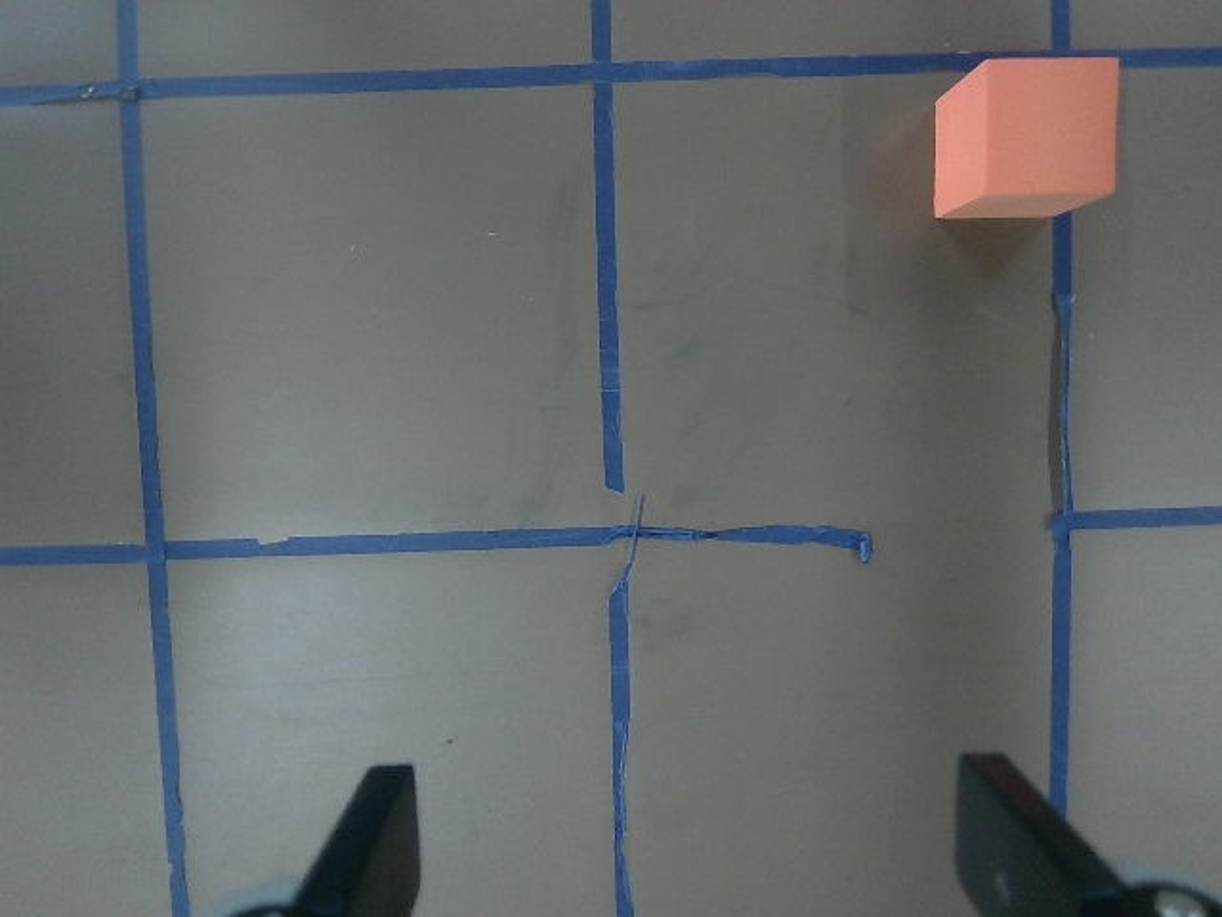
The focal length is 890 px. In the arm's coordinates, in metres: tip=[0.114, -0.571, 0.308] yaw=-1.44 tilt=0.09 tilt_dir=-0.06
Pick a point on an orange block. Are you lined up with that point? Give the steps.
Orange block: at (1024, 123)
Where the gripper would land: (633, 563)
Offset right in the image ≈ 0.180 m
Offset up in the image ≈ 0.204 m
Image right, in the arm's axes = (cos(yaw), sin(yaw)) = (cos(-1.44), sin(-1.44)) = (0.130, -0.991)
Image up, in the arm's axes = (-sin(yaw), cos(yaw)) = (0.991, 0.130)
Move = offset right × image right + offset up × image up = 0.180 × (0.130, -0.991) + 0.204 × (0.991, 0.130) = (0.226, -0.152) m
Goal = tip + move = (0.114, -0.571) + (0.226, -0.152) = (0.340, -0.723) m
Distance to move = √(0.226² + (-0.152)²) = 0.272 m
Lined up (within 0.02 m)? 0.272 ≥ 0.02, so no
